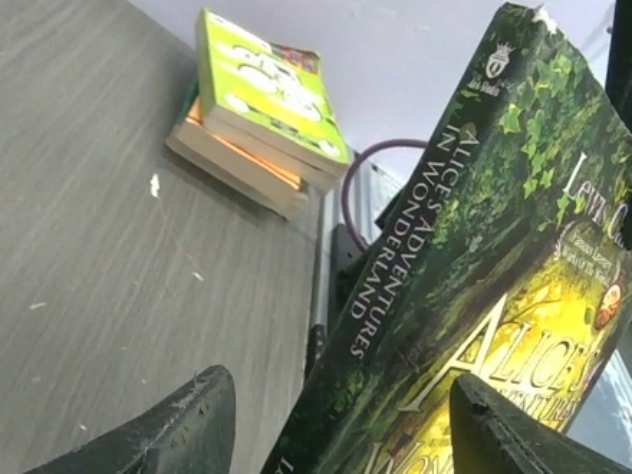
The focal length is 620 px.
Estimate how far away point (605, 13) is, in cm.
67.7
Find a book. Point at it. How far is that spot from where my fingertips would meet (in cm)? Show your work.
Where the fingertips would meet: pixel (340, 383), depth: about 14.9 cm
Book: pixel (267, 109), depth: about 53.1 cm
Ahead = object depth - fingertip depth = 53.1 - 14.9 = 38.2 cm
Right of the fingertips: about -6.8 cm
Down from the fingertips: about -18.8 cm
Straight-line distance = sqrt(ahead^2 + right^2 + down^2) = sqrt(38.2^2 + (-6.8)^2 + (-18.8)^2) = 43.1 cm
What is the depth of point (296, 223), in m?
0.586
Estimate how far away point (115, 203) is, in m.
0.436
